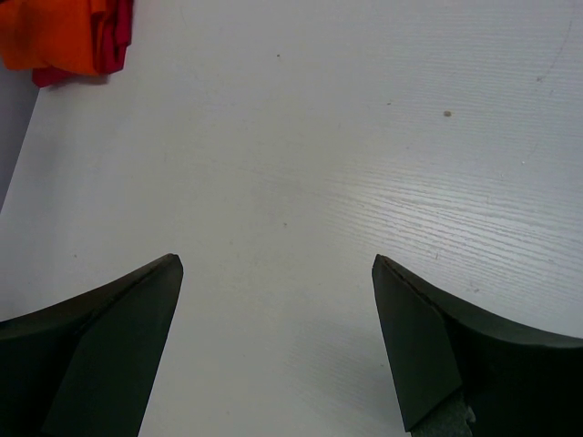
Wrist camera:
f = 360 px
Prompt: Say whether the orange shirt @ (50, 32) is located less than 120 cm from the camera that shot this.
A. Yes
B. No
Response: A.

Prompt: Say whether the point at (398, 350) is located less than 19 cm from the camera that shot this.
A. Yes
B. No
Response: A.

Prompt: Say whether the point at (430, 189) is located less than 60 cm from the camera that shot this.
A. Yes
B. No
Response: A.

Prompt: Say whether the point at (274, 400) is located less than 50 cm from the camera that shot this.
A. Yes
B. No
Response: A.

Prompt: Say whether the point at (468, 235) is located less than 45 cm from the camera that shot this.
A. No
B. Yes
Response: B.

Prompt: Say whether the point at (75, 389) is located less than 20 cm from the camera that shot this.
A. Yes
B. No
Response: A.

